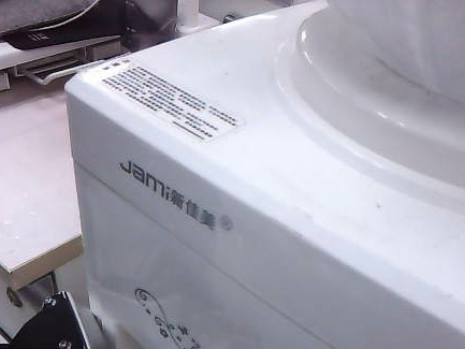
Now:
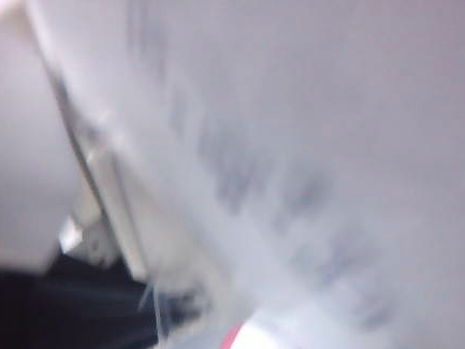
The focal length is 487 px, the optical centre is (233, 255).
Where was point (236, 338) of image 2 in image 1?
out of view
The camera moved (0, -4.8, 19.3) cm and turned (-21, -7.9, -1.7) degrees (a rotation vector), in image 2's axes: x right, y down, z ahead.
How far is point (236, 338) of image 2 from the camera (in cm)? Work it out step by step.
Match in image 1: out of view, so can't triangulate
Estimated depth ≈ 11.8 cm
